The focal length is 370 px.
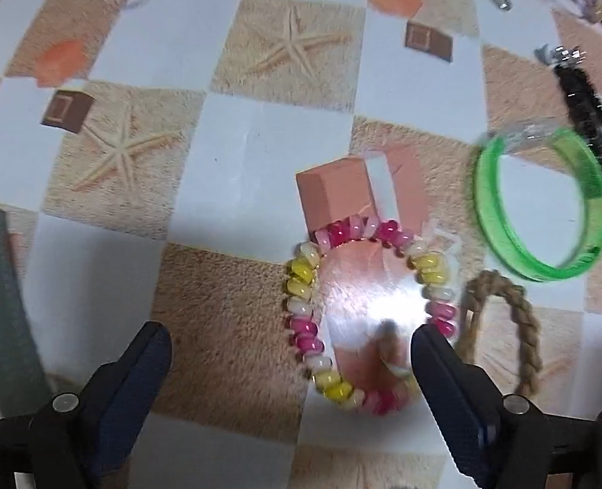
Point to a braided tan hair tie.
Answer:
(530, 329)

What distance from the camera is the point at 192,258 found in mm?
136

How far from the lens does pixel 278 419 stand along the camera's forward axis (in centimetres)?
12.9

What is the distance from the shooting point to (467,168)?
148 millimetres

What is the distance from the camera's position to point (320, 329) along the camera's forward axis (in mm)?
134

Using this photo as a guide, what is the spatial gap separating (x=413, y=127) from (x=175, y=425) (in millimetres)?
155

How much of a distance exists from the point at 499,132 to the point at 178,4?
0.546 ft

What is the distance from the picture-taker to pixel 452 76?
6.10 inches

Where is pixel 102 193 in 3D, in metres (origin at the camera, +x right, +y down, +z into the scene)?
(-0.082, -0.020, 0.137)

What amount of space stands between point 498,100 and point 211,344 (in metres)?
0.170

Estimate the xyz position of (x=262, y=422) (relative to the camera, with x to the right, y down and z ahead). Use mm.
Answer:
(-14, 67, 128)

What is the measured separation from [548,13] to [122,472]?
0.344 metres

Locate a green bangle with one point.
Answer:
(542, 207)

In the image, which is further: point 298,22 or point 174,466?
point 298,22

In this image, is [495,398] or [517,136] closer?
[495,398]

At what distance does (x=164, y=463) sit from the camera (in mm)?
123

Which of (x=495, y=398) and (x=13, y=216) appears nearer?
(x=495, y=398)

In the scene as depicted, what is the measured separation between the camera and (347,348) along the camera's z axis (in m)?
0.134

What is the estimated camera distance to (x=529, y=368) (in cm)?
13.5
